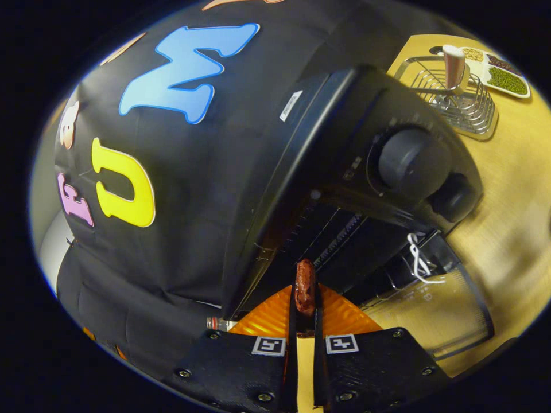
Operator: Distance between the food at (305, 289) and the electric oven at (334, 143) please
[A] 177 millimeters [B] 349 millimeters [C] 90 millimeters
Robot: C
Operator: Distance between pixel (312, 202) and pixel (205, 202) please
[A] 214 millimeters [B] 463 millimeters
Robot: B
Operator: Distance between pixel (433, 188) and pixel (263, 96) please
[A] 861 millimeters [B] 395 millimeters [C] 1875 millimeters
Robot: B
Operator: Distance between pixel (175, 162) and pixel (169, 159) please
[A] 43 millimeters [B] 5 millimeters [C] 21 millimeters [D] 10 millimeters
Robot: C
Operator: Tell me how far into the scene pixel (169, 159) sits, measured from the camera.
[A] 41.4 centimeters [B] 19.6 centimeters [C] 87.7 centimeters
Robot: A
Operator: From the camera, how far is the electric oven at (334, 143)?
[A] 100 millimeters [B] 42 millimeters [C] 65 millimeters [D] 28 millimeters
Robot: C
